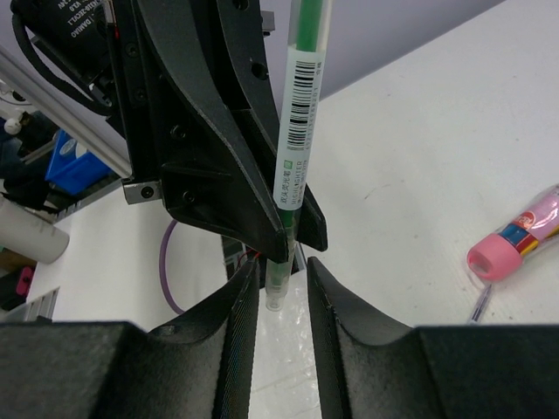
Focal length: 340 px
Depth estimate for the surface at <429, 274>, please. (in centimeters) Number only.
40.5
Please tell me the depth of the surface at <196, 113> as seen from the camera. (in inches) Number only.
4.9
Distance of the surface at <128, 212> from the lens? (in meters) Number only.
0.734
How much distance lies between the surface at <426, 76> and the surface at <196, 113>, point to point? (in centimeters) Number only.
56.9
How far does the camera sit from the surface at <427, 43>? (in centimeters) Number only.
63.0
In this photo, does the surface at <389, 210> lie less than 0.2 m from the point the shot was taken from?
No.
